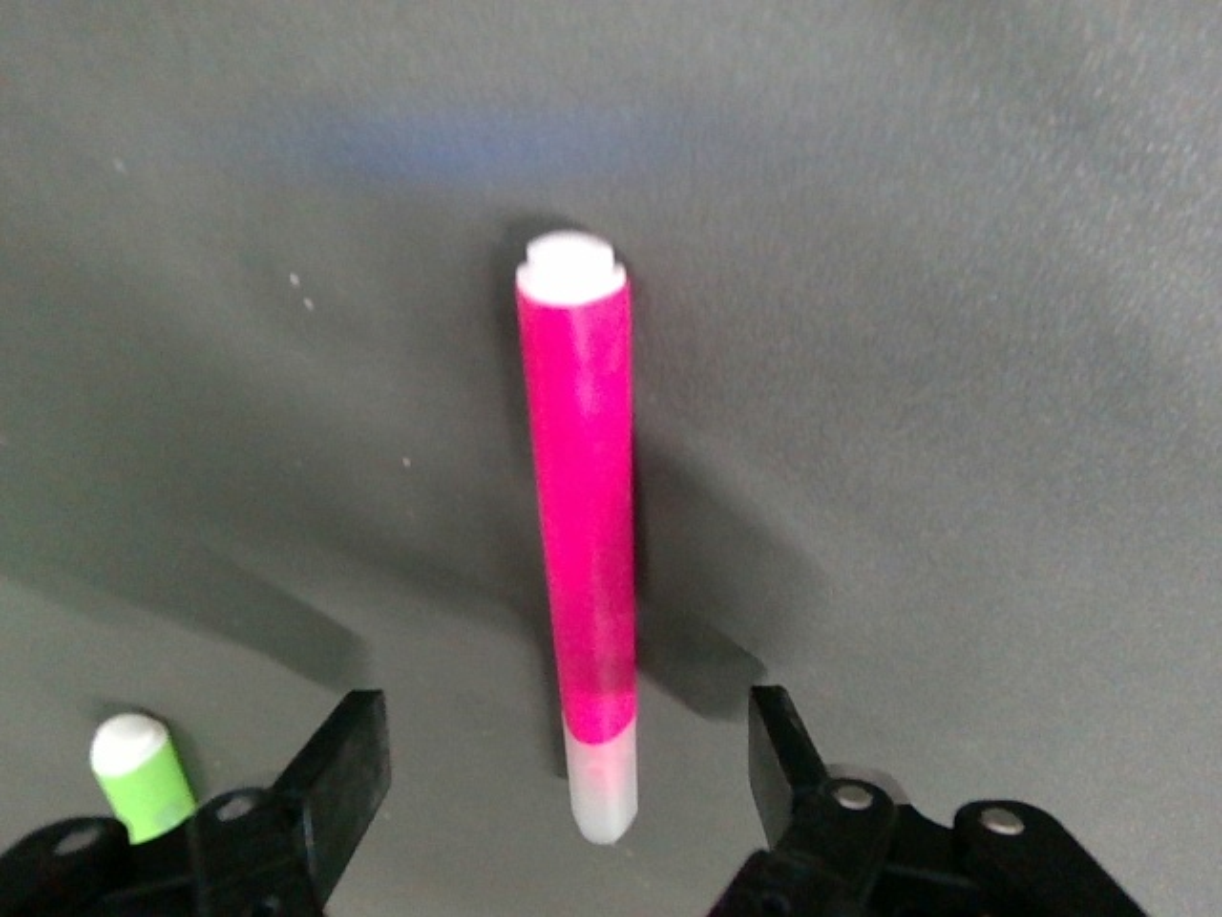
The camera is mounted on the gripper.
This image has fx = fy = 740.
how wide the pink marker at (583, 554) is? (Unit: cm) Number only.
1.5

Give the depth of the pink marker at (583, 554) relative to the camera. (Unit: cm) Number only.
11.4

